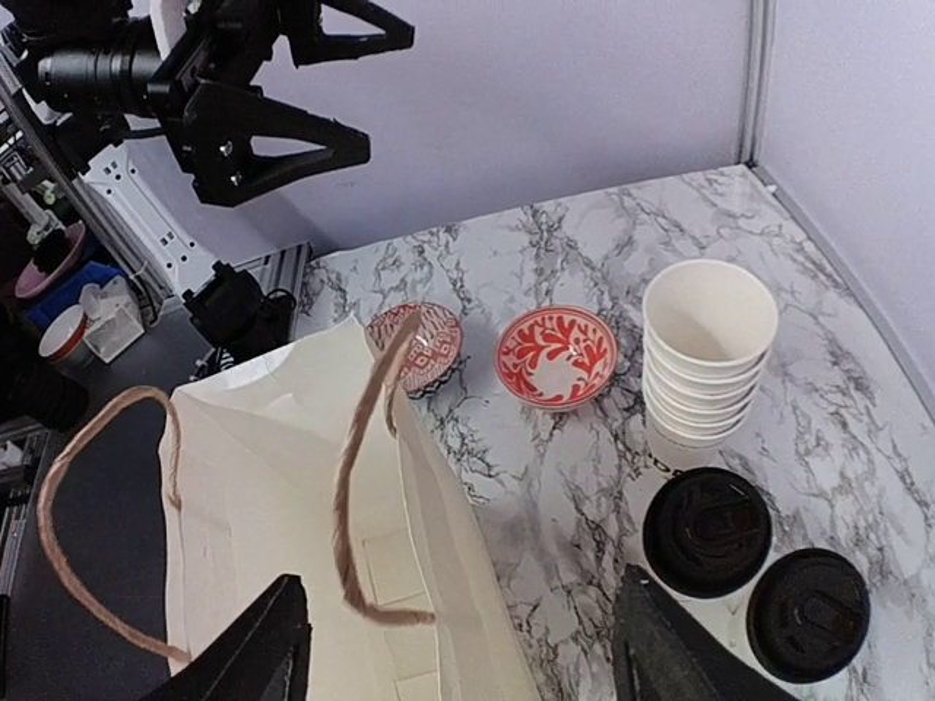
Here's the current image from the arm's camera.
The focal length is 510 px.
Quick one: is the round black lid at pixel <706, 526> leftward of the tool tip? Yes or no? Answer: no
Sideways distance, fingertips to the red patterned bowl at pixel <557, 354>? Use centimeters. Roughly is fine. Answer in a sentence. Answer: Centering the tool tip on the red patterned bowl at pixel <557, 354> calls for a sideways translation of 11 cm to the right.
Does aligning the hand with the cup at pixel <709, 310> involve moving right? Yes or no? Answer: yes
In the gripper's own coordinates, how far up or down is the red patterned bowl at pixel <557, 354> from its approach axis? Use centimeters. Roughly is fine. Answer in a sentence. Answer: In the gripper's own frame, the vertical correction needed to align with the red patterned bowl at pixel <557, 354> is 14 cm down.
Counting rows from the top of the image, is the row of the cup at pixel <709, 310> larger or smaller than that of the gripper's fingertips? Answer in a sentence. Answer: The row number is smaller for the cup at pixel <709, 310>.
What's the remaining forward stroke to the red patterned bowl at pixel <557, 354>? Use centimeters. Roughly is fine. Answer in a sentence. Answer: The fingertips would come level with the red patterned bowl at pixel <557, 354> after a forward move of 39 cm.
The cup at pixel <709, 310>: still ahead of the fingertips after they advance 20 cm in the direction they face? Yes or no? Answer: yes
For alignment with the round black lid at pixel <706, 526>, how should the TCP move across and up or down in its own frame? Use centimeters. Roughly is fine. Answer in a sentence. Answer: In the tool frame, pointing the fingers straight at the round black lid at pixel <706, 526> calls for a shift of 16 cm to the right and 14 cm down.
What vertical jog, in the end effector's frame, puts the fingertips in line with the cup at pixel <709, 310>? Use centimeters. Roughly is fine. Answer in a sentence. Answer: The up/down offset of the cup at pixel <709, 310> from the tool axis, in the end effector's frame, is 3 cm down.
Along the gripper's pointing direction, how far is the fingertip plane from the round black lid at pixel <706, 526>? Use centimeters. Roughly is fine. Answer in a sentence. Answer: Projected onto the approach axis, the distance from the fingertips to the round black lid at pixel <706, 526> comes to 14 cm.
